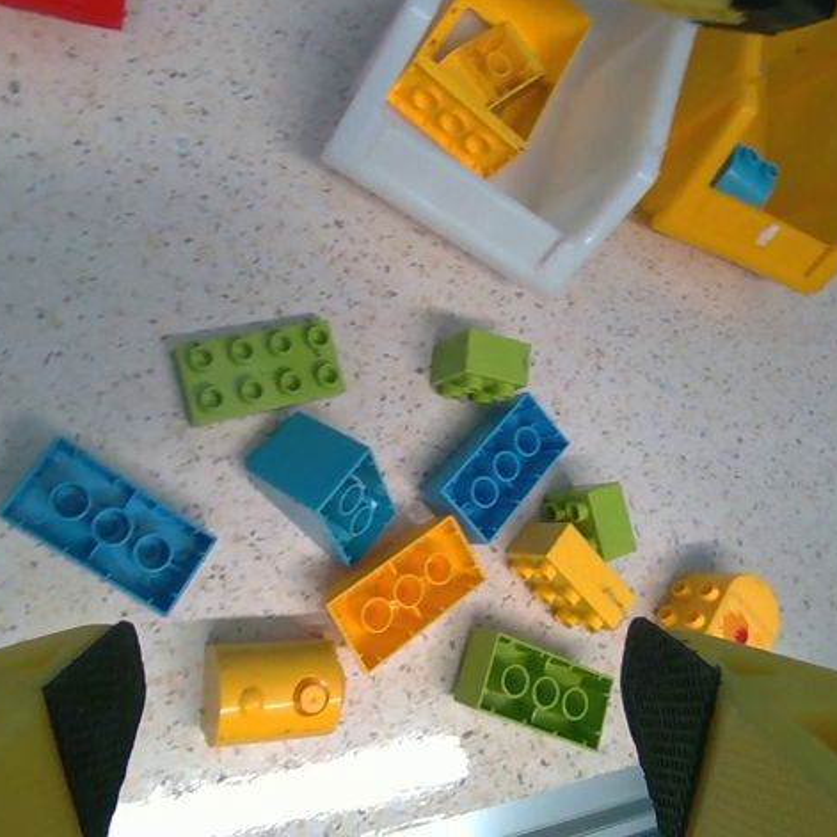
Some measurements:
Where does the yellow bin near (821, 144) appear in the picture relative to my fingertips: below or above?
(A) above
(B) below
(A) above
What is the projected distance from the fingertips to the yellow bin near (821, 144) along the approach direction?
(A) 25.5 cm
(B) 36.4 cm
(B) 36.4 cm
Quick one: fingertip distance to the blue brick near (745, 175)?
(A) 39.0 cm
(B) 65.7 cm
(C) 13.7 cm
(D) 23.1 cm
(A) 39.0 cm
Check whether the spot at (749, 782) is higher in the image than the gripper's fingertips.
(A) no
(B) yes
(A) no
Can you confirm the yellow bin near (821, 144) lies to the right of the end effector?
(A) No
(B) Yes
(B) Yes
